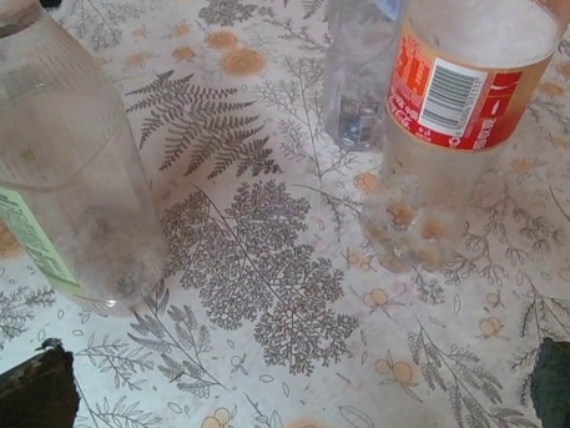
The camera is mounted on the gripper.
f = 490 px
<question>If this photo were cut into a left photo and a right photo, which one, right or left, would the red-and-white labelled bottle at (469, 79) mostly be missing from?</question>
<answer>Left</answer>
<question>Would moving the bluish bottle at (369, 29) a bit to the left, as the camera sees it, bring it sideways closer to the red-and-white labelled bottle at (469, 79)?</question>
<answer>No</answer>
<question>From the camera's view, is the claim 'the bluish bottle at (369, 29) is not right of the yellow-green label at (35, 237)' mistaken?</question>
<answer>Yes</answer>
